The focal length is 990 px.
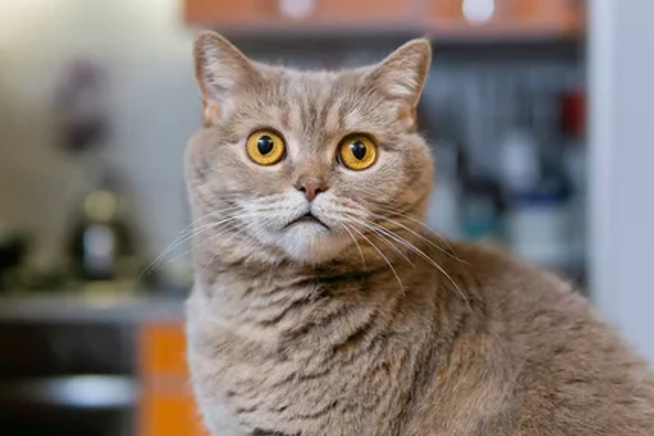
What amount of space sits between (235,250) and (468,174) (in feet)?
5.55

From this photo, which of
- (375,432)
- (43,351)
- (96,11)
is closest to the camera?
(375,432)

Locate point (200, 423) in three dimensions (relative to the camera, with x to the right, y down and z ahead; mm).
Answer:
(-132, 213, 1035)

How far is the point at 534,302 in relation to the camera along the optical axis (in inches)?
37.3

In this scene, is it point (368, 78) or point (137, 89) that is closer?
point (368, 78)

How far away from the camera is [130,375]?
2187mm

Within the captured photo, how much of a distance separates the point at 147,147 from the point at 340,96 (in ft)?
6.17

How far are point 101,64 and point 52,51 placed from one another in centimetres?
14

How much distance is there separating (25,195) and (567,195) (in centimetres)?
146

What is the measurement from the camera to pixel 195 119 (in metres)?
2.73

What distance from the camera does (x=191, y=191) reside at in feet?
3.23

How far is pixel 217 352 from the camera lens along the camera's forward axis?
961mm

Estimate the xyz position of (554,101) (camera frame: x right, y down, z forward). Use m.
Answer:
(0.59, -0.30, 2.60)

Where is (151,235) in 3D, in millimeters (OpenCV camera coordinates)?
(-481, 48, 2725)

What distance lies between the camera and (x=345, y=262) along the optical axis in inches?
37.4

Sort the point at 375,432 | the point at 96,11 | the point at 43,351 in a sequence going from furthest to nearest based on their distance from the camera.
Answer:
1. the point at 96,11
2. the point at 43,351
3. the point at 375,432

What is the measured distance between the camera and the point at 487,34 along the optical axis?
7.55ft

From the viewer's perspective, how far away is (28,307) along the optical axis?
87.0 inches

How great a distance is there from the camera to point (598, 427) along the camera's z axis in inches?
33.5

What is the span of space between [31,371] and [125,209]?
2.08 feet

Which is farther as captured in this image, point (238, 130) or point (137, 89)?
point (137, 89)

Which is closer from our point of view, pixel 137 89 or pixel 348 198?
pixel 348 198

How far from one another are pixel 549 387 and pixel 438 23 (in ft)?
5.04
